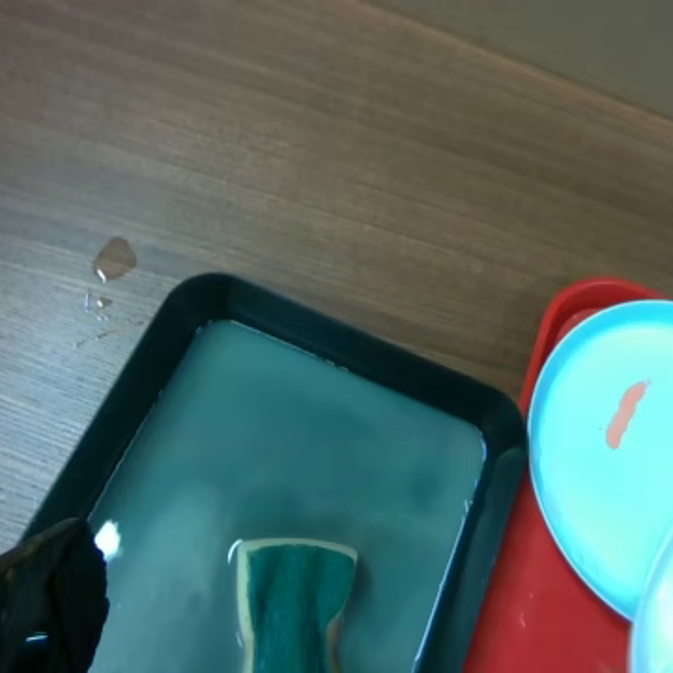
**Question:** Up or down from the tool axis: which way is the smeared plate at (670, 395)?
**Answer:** Down.

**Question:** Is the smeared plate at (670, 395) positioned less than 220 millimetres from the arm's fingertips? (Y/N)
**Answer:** N.

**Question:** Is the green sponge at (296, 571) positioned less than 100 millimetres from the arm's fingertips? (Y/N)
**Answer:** N.

